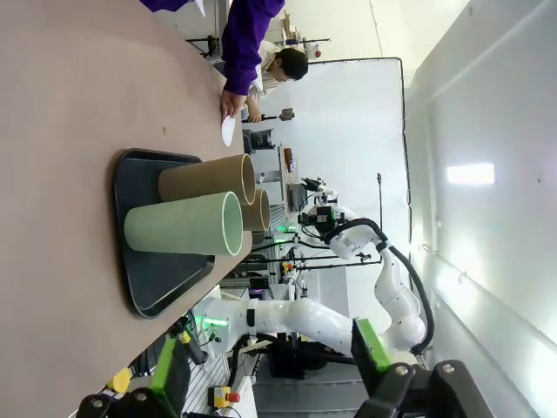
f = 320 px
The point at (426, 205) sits 3.8 meters from the camera.
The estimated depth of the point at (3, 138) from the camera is 0.2 meters.
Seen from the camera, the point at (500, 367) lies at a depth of 2.1 meters.
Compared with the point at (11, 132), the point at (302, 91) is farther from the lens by 3.1 meters.
